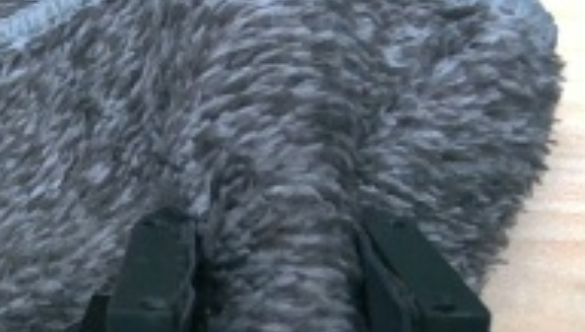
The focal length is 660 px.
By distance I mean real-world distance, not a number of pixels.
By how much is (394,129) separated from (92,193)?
4.7 cm

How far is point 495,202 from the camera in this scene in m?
0.103

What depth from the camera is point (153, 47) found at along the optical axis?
0.107 meters

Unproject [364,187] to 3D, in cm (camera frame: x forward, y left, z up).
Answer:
(9.8, -1.0, -0.3)

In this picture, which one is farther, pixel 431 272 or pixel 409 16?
pixel 409 16

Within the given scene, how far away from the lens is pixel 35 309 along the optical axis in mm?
88

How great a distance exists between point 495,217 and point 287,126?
3.5 cm

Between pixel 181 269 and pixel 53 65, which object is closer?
pixel 181 269

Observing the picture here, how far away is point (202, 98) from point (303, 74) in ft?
0.048

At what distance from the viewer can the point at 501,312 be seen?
119mm

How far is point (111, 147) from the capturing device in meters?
0.103

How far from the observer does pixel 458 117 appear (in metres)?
0.103

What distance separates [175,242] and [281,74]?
28 millimetres

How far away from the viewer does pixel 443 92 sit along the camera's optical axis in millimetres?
105

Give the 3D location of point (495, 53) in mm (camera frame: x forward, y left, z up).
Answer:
(105, -30, 17)

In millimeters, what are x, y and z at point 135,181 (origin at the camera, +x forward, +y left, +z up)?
(99, 24, -2)

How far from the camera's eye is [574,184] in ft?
0.452

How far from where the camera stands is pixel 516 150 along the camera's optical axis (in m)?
0.104

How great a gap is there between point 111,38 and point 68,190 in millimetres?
29

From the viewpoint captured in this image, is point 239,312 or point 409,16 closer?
point 239,312

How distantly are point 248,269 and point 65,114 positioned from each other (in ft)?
0.151
